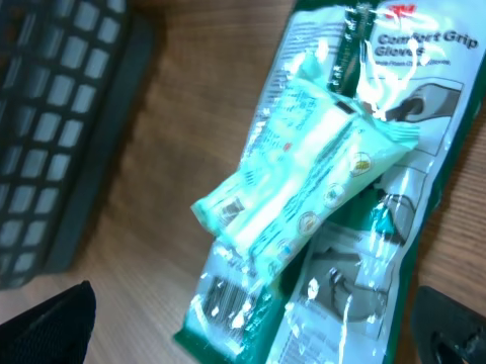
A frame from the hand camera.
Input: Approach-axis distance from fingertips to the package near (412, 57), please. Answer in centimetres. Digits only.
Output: 11.3
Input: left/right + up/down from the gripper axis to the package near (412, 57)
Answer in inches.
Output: right: 3.3, then up: 2.3
